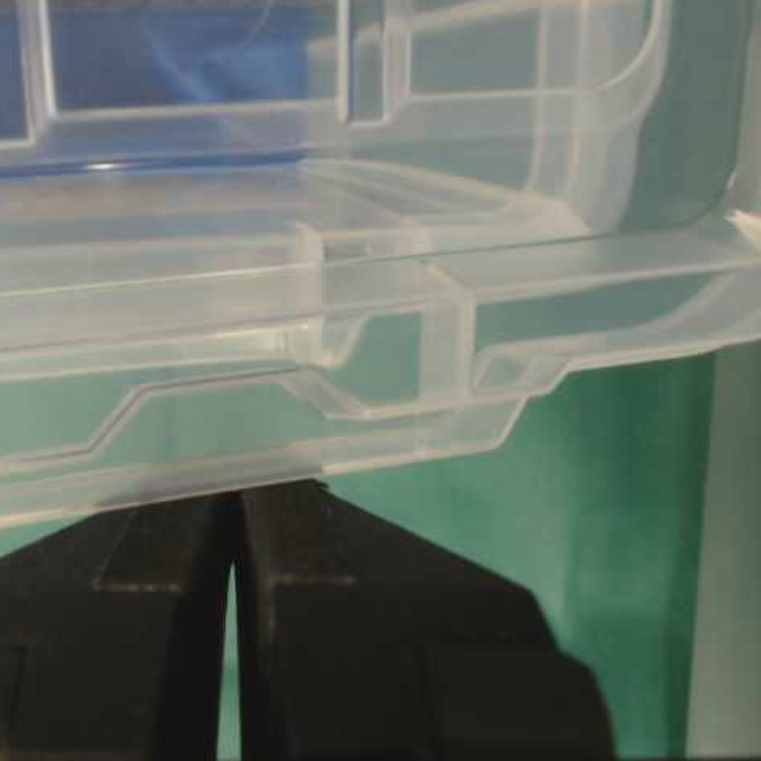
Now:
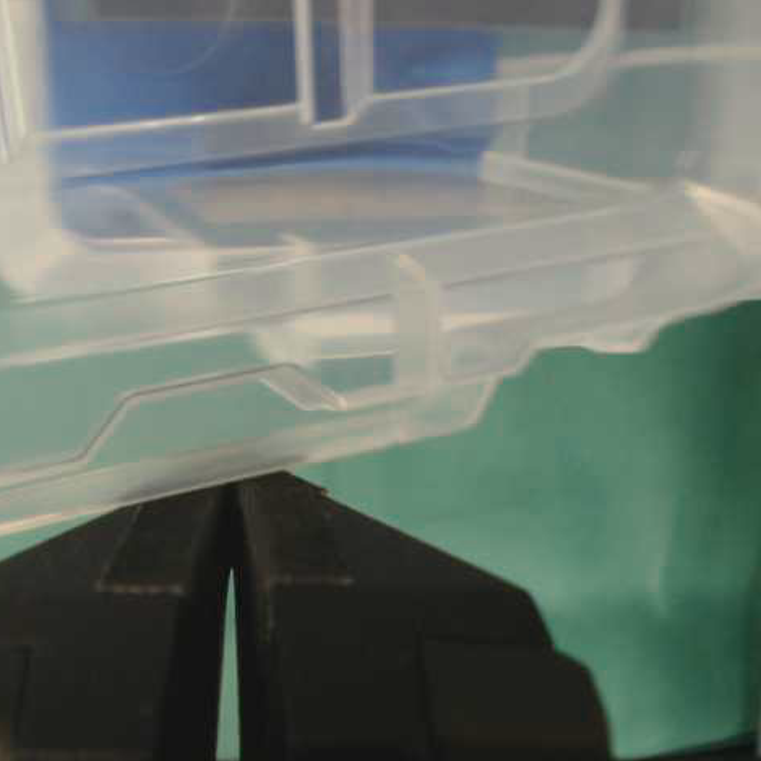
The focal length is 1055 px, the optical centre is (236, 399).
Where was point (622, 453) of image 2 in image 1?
[508, 460]
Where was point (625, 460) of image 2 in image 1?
[512, 467]
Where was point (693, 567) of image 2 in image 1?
[599, 582]
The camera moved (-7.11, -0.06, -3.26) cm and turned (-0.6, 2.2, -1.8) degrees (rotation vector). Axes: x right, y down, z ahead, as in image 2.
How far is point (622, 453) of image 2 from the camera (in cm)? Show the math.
In image 1: (508, 460)
Lens distortion: small
Corrected for the turn = (508, 460) rotated by (0.6, -2.2, 1.8) degrees = (463, 456)
Disparity in x = 463 - 622 = -159 px
Pixels from centre = 463 - 236 = 227 px
Depth = (focal length * move right - pixels from centre * move ahead) / disparity = (1055 * (-7.11) - 227 * (-3.26)) / (-159) = (-7501.05 - (-740.02)) / (-159) = -6761.03 / (-159) = 42.5 cm
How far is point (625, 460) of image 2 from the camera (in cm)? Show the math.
In image 1: (512, 467)
Lens distortion: small
Corrected for the turn = (512, 467) rotated by (0.6, -2.2, 1.8) degrees = (467, 463)
Disparity in x = 467 - 625 = -158 px
Pixels from centre = 467 - 236 = 231 px
Depth = (focal length * move right - pixels from centre * move ahead) / disparity = (1055 * (-7.11) - 231 * (-3.26)) / (-158) = (-7501.05 - (-753.06)) / (-158) = -6747.99 / (-158) = 42.7 cm
